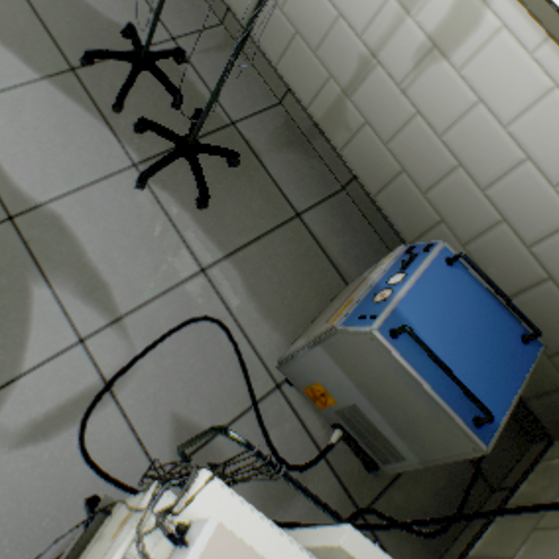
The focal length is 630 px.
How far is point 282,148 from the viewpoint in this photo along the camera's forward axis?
2.76m

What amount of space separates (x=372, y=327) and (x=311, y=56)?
133cm

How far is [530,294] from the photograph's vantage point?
2349 mm

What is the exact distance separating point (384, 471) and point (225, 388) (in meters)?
0.60

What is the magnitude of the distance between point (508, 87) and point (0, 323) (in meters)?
1.81

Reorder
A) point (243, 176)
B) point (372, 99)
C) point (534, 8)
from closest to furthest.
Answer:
point (534, 8)
point (372, 99)
point (243, 176)

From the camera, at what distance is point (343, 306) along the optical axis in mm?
2046

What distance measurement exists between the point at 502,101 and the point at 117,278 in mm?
1467

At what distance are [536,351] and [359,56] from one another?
1240 millimetres

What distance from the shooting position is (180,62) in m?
2.67

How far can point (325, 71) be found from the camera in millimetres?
2545

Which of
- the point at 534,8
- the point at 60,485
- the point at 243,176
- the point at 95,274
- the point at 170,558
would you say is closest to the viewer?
the point at 170,558

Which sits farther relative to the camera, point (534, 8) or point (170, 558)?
point (534, 8)

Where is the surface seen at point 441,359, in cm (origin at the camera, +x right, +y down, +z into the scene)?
(46, 20, 185)

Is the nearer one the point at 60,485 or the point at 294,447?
the point at 60,485

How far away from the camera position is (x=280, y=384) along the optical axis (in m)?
2.40

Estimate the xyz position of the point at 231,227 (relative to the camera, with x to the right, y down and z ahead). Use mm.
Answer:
(-190, -229, 2532)

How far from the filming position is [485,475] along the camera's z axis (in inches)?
102

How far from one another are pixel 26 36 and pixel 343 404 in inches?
74.6

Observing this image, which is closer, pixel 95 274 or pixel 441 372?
pixel 441 372

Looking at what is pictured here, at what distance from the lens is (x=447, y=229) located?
2.49 m

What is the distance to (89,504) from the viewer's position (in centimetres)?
198

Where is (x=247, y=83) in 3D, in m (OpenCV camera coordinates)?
(-0.15, -0.92, 2.81)
